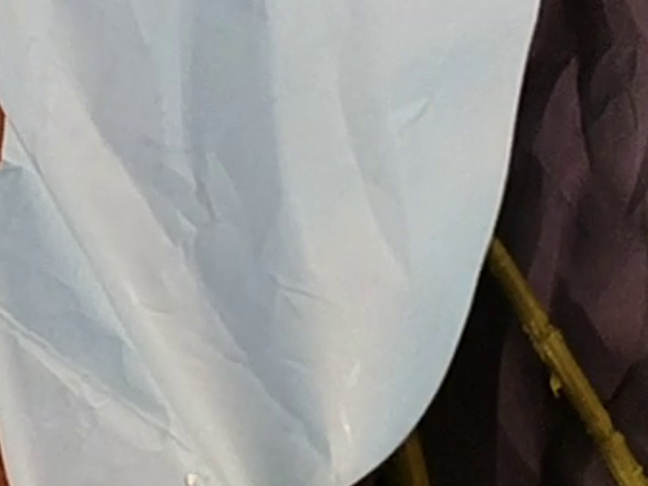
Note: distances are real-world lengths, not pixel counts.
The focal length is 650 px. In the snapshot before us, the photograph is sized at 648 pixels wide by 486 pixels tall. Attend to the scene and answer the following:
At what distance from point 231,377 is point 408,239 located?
0.043 metres

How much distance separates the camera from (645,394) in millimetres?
107

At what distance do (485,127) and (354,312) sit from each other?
3.5cm

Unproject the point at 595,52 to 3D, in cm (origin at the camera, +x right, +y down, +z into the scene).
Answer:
(5.3, -3.7, 11.7)

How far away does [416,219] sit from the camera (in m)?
0.099

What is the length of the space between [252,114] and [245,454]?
0.203 ft

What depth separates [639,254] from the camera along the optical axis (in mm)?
110

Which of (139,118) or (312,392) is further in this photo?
(139,118)

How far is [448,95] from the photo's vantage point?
98 millimetres

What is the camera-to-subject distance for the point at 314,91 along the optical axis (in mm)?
110

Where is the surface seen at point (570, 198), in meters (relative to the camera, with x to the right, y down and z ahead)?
(0.047, -0.008, 0.118)

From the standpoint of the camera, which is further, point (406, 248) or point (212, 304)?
point (212, 304)

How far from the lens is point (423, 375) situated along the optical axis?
0.315 feet

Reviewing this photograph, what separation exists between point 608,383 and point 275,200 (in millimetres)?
69

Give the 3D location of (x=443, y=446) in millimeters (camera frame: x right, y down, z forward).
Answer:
(25, 42, 129)

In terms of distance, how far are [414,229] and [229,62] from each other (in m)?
0.049

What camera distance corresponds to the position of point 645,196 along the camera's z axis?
0.110 metres

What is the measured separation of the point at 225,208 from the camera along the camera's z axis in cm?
11.9

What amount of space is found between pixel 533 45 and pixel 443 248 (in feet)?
0.185

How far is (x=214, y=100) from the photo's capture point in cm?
12.1

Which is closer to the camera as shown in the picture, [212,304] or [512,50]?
[512,50]
